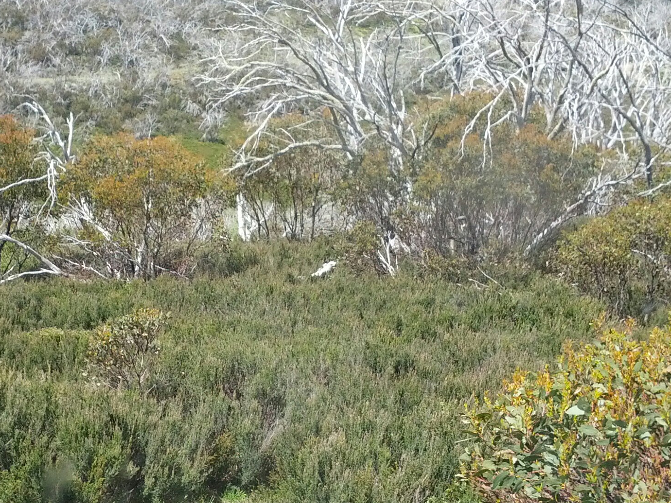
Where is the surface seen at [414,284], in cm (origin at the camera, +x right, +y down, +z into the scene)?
(78, 34, 939)

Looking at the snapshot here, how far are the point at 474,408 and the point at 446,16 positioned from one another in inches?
276

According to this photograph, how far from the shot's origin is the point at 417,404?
5.64 meters

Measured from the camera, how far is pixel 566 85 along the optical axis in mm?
10873

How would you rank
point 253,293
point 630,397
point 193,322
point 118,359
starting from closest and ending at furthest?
point 630,397
point 118,359
point 193,322
point 253,293

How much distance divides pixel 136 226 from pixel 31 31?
2215cm

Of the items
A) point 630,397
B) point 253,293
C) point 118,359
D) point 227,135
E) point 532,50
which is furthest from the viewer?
point 227,135

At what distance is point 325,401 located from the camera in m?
5.56

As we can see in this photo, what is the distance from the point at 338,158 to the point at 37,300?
577 centimetres

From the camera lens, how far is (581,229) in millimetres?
9007

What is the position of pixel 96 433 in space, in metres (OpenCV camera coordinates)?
(-1.27, 0.97, 4.79)

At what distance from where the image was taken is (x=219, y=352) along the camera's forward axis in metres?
6.45

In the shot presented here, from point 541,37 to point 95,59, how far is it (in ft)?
67.8

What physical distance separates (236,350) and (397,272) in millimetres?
4093

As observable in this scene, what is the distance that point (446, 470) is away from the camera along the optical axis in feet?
15.3

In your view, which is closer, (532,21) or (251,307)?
(251,307)

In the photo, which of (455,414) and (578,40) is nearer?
(455,414)

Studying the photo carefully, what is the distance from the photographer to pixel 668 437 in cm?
330

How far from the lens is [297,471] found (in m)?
4.65

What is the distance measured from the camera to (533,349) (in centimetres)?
689

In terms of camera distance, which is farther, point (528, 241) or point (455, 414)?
point (528, 241)

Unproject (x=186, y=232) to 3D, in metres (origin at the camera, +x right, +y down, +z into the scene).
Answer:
(-1.83, -0.24, 11.24)

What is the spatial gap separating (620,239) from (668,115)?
8185 millimetres
